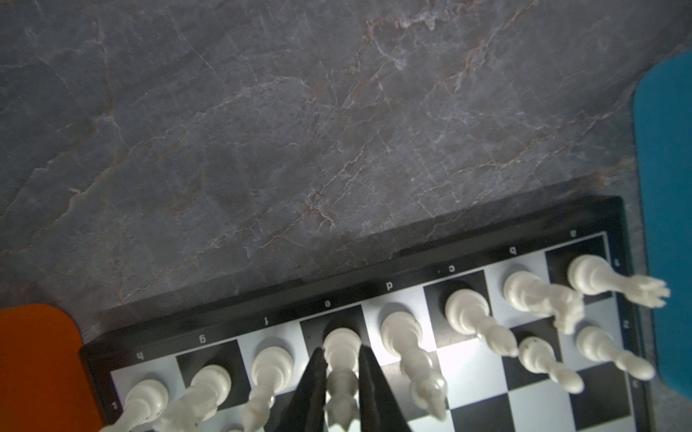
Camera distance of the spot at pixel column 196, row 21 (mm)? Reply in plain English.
From the lens, the spot at pixel column 196, row 21 is about 123 mm away.
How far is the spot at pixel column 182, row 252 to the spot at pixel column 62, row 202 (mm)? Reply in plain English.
The distance from the spot at pixel column 182, row 252 to the spot at pixel column 62, row 202 is 66 mm.
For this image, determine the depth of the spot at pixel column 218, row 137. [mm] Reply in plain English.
The camera is separated from the spot at pixel column 218, row 137 by 127 mm.
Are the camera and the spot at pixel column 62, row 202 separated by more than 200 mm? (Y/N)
N
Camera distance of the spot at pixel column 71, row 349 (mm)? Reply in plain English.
In camera coordinates, the spot at pixel column 71, row 349 has a depth of 126 mm.
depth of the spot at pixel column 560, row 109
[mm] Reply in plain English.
The spot at pixel column 560, row 109 appears at a camera distance of 131 mm.
